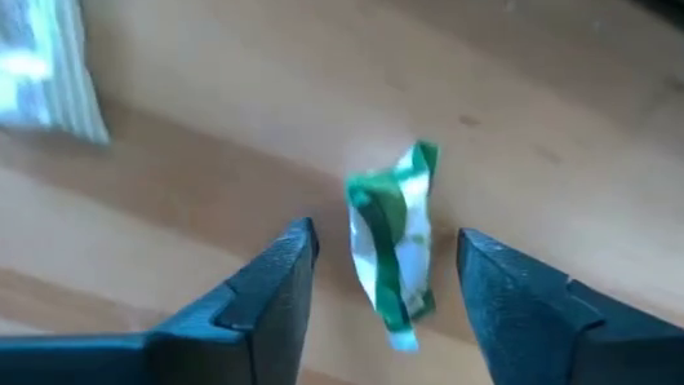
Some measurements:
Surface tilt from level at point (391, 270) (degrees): 9
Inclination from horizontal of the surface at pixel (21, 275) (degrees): 0
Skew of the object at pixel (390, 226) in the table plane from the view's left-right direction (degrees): 87
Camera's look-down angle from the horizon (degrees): 65
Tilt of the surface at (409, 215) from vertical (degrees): 76
